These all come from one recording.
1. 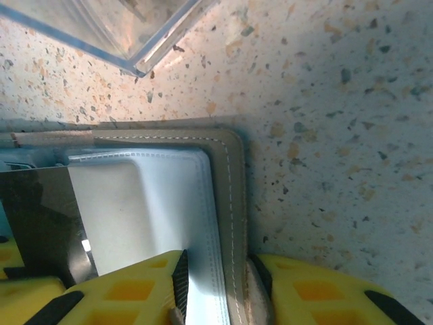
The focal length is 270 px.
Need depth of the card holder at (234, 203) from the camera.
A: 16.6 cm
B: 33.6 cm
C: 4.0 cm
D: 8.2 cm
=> D
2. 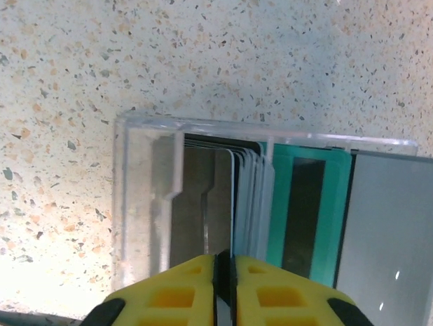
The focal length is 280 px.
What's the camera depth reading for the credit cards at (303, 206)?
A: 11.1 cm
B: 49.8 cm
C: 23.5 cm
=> A
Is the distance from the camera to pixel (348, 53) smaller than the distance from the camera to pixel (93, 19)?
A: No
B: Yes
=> A
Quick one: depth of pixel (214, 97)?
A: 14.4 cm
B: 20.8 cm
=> A
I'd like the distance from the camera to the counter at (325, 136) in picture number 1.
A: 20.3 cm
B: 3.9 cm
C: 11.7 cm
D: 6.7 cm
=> D
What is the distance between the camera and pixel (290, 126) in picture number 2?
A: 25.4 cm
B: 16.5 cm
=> B
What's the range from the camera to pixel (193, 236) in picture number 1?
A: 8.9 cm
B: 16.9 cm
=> A
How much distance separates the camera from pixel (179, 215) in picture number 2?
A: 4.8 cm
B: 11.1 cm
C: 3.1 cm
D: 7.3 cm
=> B
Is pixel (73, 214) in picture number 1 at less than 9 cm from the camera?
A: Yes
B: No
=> B
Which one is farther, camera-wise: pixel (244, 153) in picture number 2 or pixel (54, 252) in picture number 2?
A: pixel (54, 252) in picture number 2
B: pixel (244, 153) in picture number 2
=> A
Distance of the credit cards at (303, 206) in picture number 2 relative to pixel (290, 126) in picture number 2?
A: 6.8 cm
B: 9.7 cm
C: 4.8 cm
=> A
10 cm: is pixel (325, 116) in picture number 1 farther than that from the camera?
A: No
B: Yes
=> A
